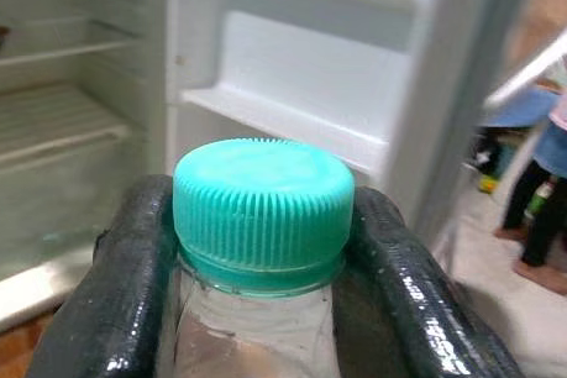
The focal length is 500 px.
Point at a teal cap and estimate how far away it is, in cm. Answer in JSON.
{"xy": [262, 205], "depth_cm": 7.1}
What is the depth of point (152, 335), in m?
0.060
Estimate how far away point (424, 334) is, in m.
0.061
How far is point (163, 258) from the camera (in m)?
0.072
